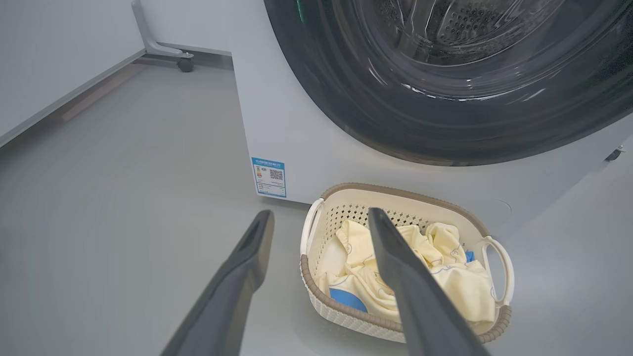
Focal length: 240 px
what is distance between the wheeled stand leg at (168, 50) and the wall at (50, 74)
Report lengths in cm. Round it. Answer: 41
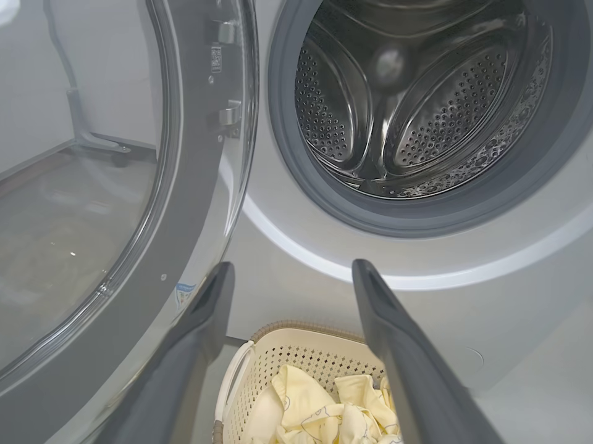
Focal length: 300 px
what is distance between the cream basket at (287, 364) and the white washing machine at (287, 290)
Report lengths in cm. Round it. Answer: 12
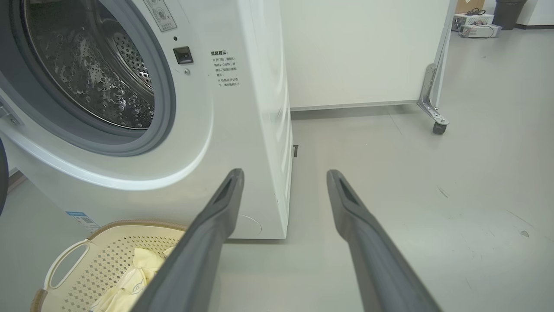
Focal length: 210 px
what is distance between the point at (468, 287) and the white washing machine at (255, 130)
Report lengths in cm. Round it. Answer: 51
